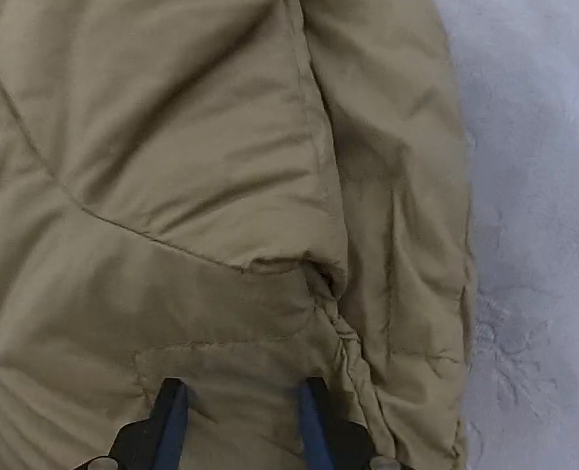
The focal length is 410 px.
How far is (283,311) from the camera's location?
0.108 m

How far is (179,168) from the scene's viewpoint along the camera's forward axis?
0.114 m

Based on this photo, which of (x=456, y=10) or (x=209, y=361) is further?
(x=456, y=10)

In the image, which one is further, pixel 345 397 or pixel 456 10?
pixel 456 10

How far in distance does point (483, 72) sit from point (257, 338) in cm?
15.1

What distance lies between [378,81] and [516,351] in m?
0.118

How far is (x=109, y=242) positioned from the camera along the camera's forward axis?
4.42 inches

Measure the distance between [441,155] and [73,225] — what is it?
12.0 centimetres

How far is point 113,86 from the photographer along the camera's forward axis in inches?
4.72

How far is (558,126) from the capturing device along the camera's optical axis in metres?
0.147

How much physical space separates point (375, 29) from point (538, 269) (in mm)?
104

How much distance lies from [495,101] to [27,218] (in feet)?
0.629

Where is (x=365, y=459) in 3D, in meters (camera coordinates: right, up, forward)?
(0.017, -0.047, 0.076)

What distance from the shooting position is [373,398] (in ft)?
0.357

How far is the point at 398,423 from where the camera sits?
108 mm

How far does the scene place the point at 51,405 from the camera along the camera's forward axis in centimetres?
11.8

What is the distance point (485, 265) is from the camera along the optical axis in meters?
0.138

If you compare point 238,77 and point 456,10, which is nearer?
point 238,77

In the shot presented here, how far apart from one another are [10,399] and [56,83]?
0.407 feet

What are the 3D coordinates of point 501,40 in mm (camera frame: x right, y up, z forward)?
(105, 98, 162)

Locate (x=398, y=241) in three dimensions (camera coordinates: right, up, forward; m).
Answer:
(0.032, -0.002, 0.117)
